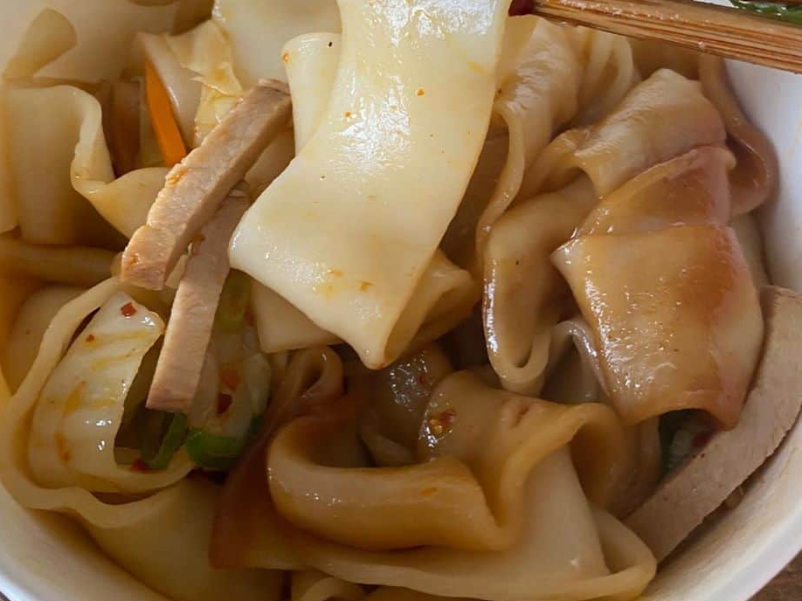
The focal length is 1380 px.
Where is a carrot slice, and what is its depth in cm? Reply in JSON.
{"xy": [162, 118], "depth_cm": 25.6}
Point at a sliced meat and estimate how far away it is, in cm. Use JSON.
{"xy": [750, 430], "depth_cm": 21.2}
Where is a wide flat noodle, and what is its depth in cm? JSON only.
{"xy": [386, 140], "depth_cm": 22.4}
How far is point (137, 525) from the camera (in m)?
0.214
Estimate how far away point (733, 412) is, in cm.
21.2
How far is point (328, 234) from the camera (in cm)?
22.1
